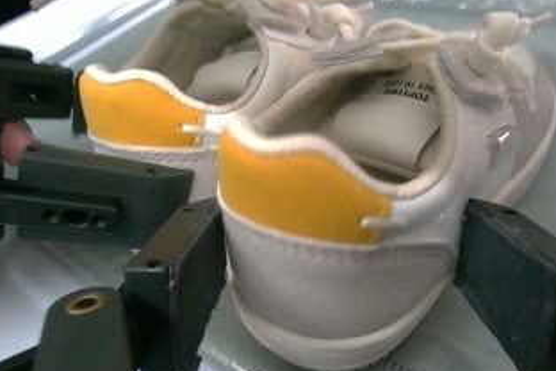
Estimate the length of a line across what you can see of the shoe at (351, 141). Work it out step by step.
True size ≈ 5.3 cm
Edges: (290, 92), (461, 229)
Size in pixels = √((461 - 290)² + (229 - 92)²) = 219 px
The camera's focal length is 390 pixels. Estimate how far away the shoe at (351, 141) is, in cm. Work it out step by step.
Distance from the camera = focal length × true size / size in pixels = 390 × 5.3 / 219 = 9.4 cm
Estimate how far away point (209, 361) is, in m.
0.13
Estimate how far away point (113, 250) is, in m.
0.16
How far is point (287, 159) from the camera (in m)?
0.07
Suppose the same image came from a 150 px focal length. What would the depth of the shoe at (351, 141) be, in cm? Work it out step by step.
Distance from the camera = focal length × true size / size in pixels = 150 × 5.3 / 219 = 3.6 cm
